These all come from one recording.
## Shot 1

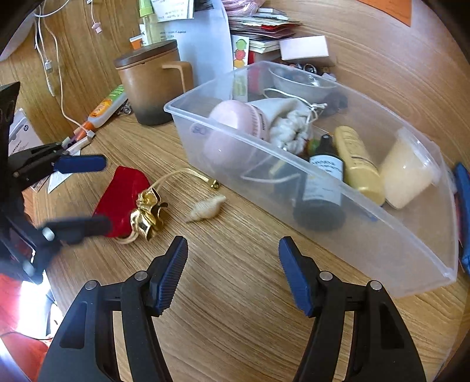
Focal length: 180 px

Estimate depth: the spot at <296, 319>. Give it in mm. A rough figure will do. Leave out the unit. 104
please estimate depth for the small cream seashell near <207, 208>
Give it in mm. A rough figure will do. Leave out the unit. 146
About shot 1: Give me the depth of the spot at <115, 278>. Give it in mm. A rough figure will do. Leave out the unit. 123
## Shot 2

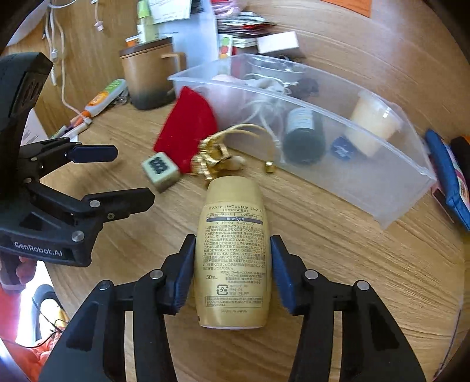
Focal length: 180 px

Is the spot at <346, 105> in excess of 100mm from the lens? Yes
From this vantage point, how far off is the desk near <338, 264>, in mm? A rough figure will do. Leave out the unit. 114
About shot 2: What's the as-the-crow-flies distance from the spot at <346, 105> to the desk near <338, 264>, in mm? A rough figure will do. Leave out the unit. 214
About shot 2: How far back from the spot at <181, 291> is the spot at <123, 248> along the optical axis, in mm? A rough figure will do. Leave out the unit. 49
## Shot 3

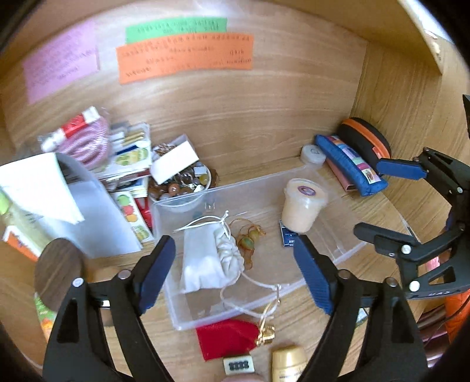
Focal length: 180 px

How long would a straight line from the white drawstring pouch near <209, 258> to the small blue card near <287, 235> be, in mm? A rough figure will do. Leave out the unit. 131
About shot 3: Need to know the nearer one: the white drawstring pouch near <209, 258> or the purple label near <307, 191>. white drawstring pouch
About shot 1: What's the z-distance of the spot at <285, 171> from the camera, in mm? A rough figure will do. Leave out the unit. 98
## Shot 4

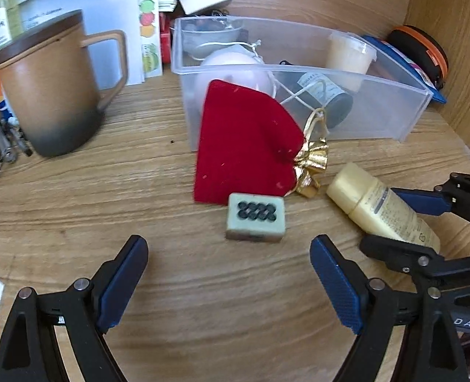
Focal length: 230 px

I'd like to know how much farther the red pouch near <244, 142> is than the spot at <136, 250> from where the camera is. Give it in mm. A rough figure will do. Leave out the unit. 36
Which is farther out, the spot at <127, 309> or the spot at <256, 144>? spot at <256, 144>
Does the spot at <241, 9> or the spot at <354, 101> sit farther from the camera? spot at <241, 9>
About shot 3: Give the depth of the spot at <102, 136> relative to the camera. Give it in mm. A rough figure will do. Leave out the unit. 161
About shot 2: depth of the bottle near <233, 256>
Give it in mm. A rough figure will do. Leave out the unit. 94
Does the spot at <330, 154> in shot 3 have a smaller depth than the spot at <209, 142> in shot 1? No
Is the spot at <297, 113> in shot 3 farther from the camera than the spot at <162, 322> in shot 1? Yes
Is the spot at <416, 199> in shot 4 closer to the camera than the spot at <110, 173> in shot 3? Yes
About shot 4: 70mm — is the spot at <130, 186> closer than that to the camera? No
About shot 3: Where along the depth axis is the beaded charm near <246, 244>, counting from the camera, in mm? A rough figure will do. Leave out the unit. 247
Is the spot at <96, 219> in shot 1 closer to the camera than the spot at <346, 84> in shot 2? Yes
